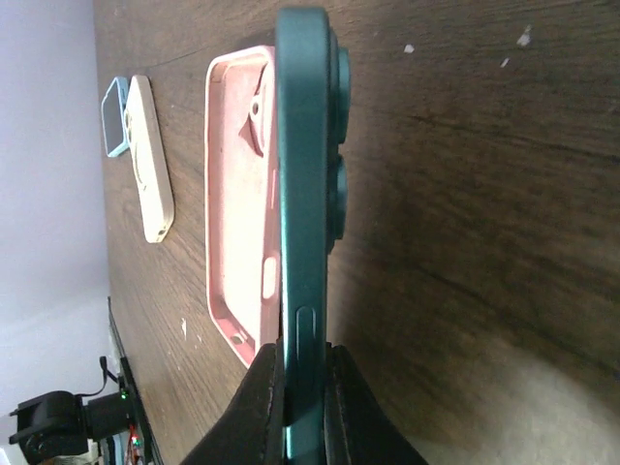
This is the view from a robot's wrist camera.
### Which of the point at column 487, row 319 and the point at column 142, row 149 is the camera farther from? Answer in a sentence.
The point at column 142, row 149 sits farther back.

### For this image, determine the depth of the point at column 527, row 183. Answer in a sentence.
I'd estimate 8.5 centimetres.

### depth check: the point at column 244, row 353 beyond the point at column 429, row 60? (yes/no)
Yes.

### Measure the point at column 111, row 33 to the point at column 487, row 319, straight line. Tell me briefly.
Looks like 58.6 centimetres.

